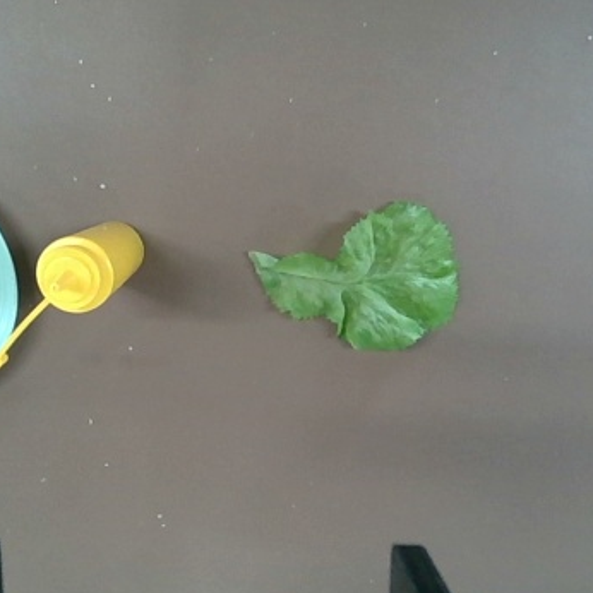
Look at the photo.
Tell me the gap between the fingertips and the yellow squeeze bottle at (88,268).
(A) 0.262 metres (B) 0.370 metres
(A)
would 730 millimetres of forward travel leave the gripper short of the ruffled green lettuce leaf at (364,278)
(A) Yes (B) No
(B)
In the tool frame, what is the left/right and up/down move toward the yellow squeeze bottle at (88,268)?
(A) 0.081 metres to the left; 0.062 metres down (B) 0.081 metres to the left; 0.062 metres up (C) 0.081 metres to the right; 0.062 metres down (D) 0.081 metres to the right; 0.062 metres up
(B)
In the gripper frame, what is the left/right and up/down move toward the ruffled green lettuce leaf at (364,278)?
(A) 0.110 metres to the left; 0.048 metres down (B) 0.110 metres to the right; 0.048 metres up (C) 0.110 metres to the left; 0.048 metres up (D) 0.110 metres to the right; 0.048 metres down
(B)
